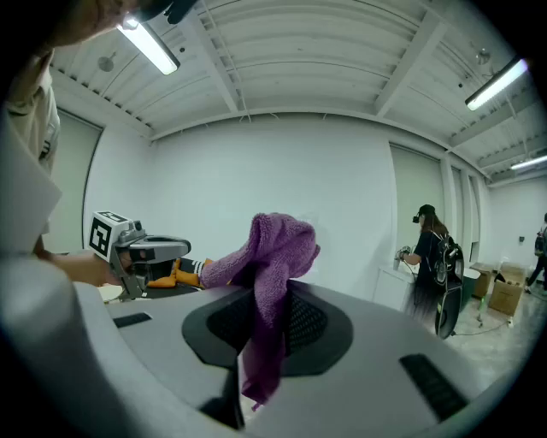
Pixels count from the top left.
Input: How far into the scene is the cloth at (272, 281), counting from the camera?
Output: 0.090 meters.
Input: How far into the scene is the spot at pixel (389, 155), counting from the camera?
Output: 1.494 meters.
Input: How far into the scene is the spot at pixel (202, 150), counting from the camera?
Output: 1.748 meters.
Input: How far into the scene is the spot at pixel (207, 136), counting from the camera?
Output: 1.767 meters.
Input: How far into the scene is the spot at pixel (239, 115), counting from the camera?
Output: 1.600 meters.
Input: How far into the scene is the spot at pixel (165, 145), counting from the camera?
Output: 1.863 meters.
